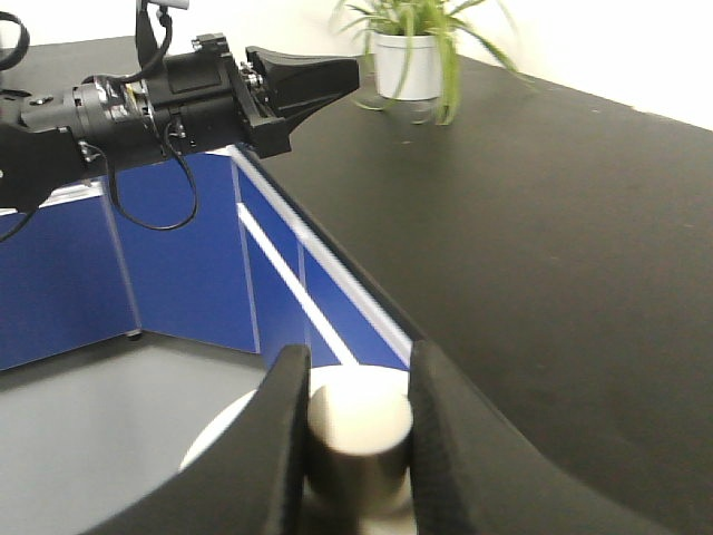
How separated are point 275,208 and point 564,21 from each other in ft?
2.536

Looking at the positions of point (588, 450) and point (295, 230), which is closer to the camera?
point (588, 450)

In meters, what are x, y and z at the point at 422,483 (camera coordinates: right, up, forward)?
(0.011, -0.040, 0.095)

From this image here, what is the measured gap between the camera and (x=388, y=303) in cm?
57.5

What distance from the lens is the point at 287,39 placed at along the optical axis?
155.7cm

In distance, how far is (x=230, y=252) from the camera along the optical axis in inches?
55.11

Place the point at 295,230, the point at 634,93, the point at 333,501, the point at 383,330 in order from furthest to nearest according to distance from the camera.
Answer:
1. the point at 634,93
2. the point at 295,230
3. the point at 383,330
4. the point at 333,501

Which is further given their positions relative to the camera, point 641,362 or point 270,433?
point 641,362

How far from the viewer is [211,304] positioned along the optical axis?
152.9cm

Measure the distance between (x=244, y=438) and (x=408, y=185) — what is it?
2.444 ft

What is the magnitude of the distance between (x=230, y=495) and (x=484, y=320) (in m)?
0.488

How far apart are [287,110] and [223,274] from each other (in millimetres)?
1137

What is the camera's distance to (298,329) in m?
1.088

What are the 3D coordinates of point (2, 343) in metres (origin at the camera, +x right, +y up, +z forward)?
(-0.951, -0.250, 1.490)

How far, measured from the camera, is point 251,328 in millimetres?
1519

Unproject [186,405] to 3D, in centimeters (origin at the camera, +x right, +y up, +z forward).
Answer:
(-45.5, -41.2, 147.4)

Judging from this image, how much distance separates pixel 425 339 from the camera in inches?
20.35

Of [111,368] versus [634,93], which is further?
[111,368]

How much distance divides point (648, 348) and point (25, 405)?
5.123 feet

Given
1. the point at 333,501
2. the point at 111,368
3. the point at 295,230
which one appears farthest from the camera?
the point at 111,368

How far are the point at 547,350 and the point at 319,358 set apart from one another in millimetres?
546

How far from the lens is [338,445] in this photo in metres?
0.100

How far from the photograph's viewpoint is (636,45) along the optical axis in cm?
109.5
